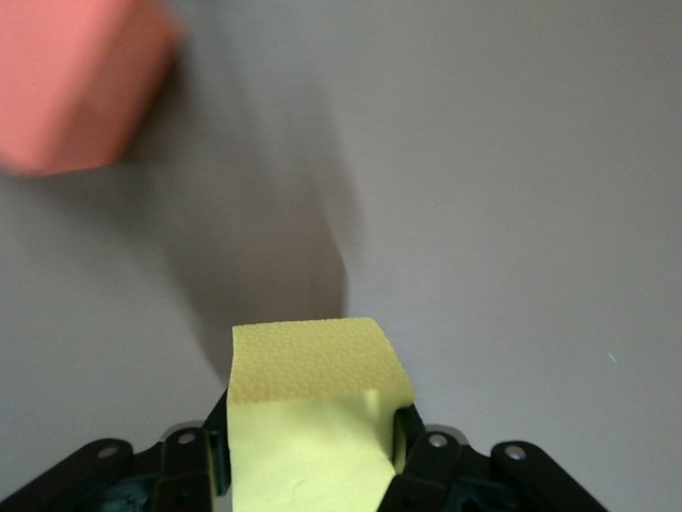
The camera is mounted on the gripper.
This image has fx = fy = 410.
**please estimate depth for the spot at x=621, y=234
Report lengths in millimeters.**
223 mm, roughly.

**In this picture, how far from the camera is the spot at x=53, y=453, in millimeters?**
204 mm.

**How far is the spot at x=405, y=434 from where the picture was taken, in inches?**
Roughly 5 in from the viewpoint.

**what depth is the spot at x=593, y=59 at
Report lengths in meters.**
That's 0.19 m.

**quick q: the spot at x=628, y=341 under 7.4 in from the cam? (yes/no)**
No

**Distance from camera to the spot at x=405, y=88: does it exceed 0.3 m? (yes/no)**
No

